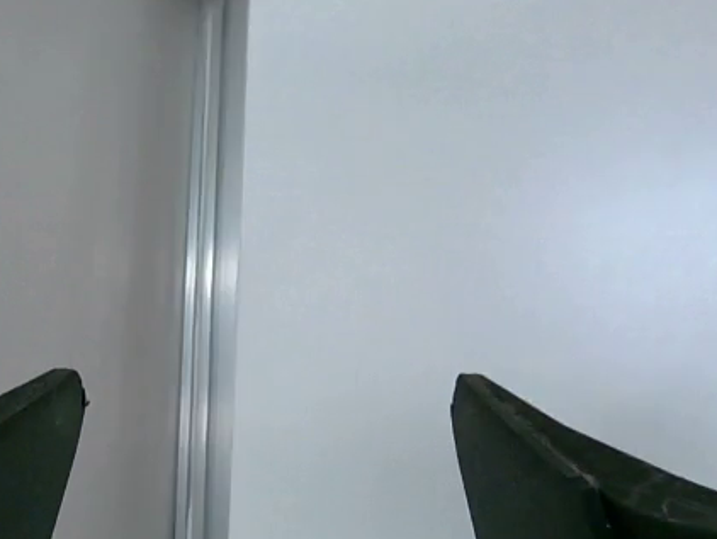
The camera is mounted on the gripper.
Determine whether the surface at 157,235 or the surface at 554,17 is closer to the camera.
The surface at 554,17.

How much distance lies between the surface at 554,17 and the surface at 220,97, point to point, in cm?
About 27.2 cm.

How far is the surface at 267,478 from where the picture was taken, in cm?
About 47.2 cm.

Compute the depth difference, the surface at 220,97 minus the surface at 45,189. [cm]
About 10.7 cm.

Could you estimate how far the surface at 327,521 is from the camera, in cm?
About 44.8 cm.

